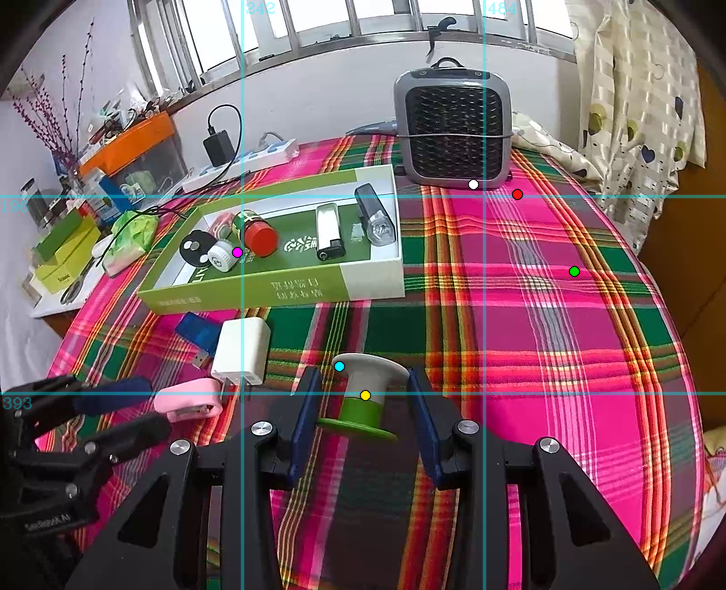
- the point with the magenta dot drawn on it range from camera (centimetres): 24.0
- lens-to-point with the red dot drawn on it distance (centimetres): 25.5
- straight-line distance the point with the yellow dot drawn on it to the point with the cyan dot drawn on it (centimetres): 1.8
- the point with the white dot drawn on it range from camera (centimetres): 25.8
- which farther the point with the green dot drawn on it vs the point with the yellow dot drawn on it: point with the green dot drawn on it
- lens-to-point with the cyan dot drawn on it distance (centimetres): 11.5
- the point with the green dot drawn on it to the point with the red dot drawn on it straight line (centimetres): 12.6
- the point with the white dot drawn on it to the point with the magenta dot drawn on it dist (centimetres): 24.7
